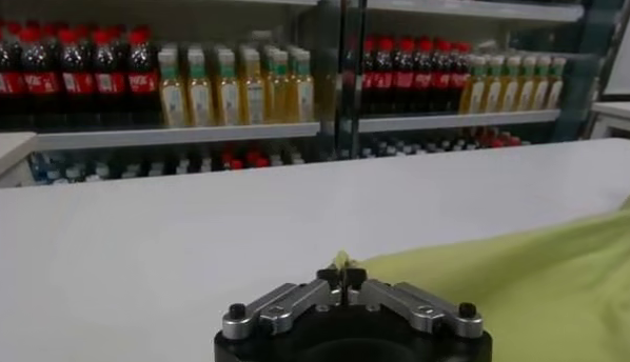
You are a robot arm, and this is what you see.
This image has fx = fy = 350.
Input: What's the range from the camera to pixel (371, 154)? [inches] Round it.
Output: Looks like 51in.
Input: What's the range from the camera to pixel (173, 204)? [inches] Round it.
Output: Looks like 16in.
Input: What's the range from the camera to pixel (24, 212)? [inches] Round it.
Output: Looks like 15in.
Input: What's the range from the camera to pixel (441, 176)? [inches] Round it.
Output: Looks like 20in.
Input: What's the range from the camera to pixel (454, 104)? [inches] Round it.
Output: Looks like 48in.
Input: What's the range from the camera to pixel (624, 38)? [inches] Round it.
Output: Looks like 83in.
